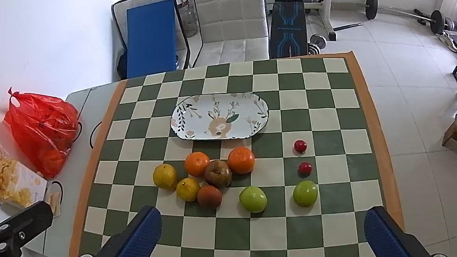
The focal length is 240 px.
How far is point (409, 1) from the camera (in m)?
2.10
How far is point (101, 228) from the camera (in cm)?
51.4
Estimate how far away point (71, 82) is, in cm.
84.8
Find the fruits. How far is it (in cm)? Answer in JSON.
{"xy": [225, 174], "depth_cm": 53.3}
